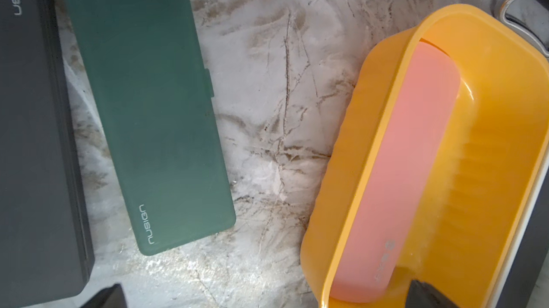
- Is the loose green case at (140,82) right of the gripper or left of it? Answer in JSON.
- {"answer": "left"}
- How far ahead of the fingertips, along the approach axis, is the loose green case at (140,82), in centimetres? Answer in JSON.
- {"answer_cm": 11.1}
